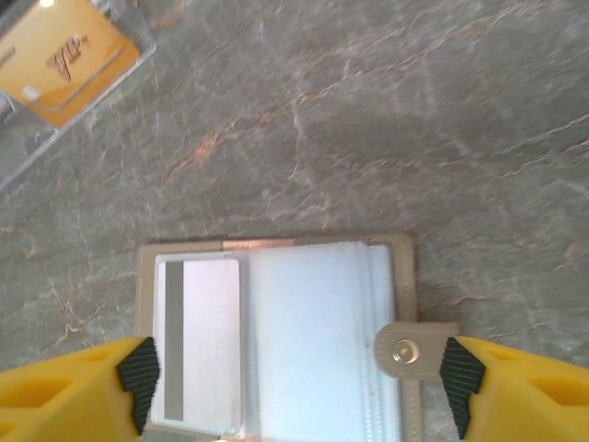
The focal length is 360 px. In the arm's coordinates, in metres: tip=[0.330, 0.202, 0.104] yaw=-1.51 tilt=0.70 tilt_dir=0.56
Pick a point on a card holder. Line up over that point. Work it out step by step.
Card holder: pixel (313, 341)
Spot straight below the gripper: (363, 317)
Gap right in the image ≈ -0.024 m
Gap up in the image ≈ -0.012 m
Image right, in the arm's axes = (cos(yaw), sin(yaw)) = (cos(-1.51), sin(-1.51)) = (0.061, -0.998)
Image up, in the arm's axes = (-sin(yaw), cos(yaw)) = (0.998, 0.061)
Move = gap right × image right + gap up × image up = -0.024 × (0.061, -0.998) + (-0.012) × (0.998, 0.061) = (-0.013, 0.023) m
Goal = tip + move = (0.330, 0.202) + (-0.013, 0.023) = (0.317, 0.225) m
Length of the move = √((-0.013)² + 0.023²) = 0.026 m
Already lined up (within 0.02 m)? 0.026 ≥ 0.02, so no
